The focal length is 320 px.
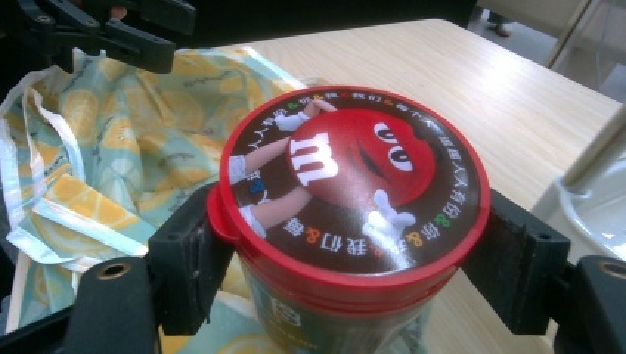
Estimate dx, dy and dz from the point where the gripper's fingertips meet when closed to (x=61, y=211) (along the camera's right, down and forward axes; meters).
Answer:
(-0.123, 0.009, 0.032)

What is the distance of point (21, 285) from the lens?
0.180 m

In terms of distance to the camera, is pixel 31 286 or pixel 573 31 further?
pixel 573 31

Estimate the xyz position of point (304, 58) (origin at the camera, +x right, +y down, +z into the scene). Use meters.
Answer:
(-0.010, -0.156, 0.421)

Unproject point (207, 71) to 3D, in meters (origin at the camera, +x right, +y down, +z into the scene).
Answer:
(-0.088, -0.089, 0.270)

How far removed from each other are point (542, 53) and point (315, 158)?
2.719m

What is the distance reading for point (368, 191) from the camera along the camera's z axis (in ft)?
0.243

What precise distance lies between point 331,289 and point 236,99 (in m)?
0.255

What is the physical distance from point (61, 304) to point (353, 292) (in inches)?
5.79

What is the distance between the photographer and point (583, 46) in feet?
4.469

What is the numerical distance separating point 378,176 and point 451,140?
0.025m

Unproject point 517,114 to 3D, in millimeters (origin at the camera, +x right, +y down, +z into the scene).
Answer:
(227, -70, 354)

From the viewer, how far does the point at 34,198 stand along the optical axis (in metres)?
0.161

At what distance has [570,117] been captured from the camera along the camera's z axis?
35.5 cm

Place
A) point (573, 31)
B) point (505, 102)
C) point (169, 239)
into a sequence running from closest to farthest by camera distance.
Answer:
1. point (169, 239)
2. point (505, 102)
3. point (573, 31)

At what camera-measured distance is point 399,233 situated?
0.068m

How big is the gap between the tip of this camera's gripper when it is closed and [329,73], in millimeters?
315

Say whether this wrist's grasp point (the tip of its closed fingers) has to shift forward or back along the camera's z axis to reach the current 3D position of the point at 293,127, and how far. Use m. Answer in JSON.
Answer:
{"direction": "back", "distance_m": 0.026}

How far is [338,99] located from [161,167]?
18.8 centimetres

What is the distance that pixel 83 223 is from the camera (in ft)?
0.481

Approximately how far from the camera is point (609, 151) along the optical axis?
142 millimetres

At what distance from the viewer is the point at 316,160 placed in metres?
0.079

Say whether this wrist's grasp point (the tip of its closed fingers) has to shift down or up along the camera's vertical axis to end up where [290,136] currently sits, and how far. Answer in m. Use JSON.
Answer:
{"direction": "up", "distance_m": 0.017}

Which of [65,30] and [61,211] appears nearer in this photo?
[61,211]

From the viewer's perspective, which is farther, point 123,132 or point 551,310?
point 123,132

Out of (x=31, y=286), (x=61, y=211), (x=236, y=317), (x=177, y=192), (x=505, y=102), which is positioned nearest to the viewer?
(x=236, y=317)

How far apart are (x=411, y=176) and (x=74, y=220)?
0.151 meters
